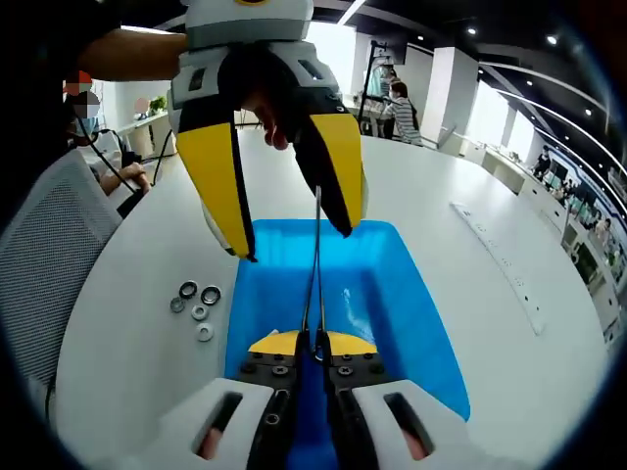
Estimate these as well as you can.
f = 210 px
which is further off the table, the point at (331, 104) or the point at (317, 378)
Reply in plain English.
The one that's higher is the point at (331, 104).
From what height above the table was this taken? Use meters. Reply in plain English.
The lens's height over the table is 0.150 metres.
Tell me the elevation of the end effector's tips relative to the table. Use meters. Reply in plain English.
The fingertips are 0.021 metres off the table.
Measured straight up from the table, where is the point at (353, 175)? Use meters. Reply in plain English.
Relative to the table, the height of the point at (353, 175) is 0.117 metres.
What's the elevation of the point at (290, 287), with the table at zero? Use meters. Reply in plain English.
Measured up from the table, the point at (290, 287) is at 0.000 metres.
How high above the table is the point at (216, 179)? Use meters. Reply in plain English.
Measured up from the table, the point at (216, 179) is at 0.120 metres.
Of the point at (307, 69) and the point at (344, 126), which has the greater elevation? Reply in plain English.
The one that's higher is the point at (307, 69).
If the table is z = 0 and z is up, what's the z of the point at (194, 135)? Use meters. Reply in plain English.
The point at (194, 135) is 0.135 metres above the table.
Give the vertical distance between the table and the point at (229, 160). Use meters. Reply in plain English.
Measured up from the table, the point at (229, 160) is at 0.125 metres.
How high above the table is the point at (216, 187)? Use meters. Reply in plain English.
Measured up from the table, the point at (216, 187) is at 0.118 metres.
